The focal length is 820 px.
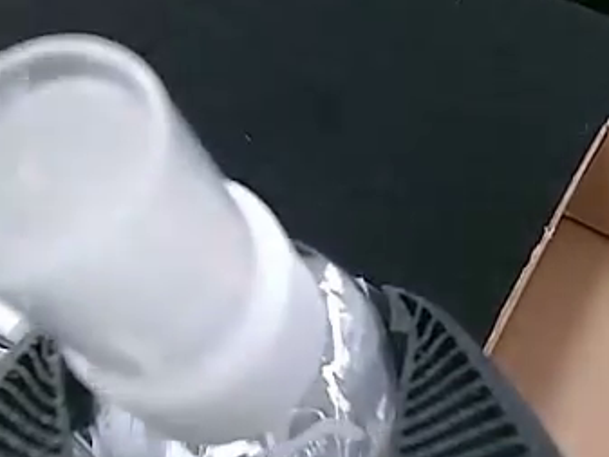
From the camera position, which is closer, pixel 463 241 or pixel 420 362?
pixel 420 362

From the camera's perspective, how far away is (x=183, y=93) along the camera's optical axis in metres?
0.34

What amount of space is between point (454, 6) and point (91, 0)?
0.579 ft

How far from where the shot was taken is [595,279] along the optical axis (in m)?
0.31

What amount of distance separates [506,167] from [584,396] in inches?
3.99

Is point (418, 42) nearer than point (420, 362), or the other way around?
point (420, 362)

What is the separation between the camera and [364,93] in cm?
35.7

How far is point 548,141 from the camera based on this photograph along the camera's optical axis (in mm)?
353

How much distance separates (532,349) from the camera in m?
0.29

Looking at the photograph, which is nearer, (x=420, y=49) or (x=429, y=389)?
(x=429, y=389)

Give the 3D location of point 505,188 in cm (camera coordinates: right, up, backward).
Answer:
(8.1, 1.6, -33.3)

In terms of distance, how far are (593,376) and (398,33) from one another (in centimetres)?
18.2

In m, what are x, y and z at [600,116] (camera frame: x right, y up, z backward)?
(0.131, 0.050, -0.367)

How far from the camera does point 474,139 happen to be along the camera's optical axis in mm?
347

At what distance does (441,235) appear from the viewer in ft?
1.03

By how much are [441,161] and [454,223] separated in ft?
0.10

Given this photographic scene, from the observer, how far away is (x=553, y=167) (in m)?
0.34
